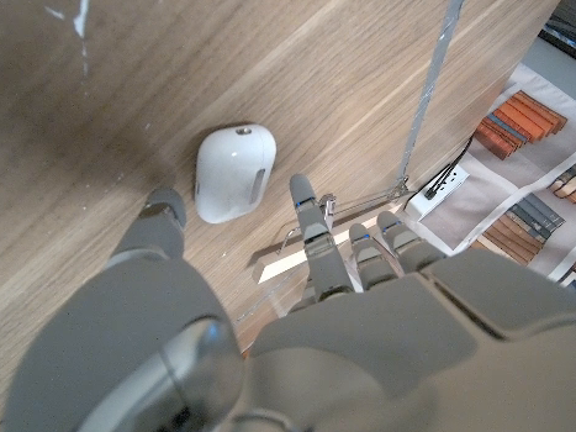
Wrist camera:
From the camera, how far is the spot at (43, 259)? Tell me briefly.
Depth: 5.3 inches.
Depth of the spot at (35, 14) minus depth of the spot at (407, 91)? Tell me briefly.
About -6.5 inches.
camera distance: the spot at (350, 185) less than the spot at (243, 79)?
no
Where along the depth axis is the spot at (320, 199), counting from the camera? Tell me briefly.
11.6 inches, roughly.
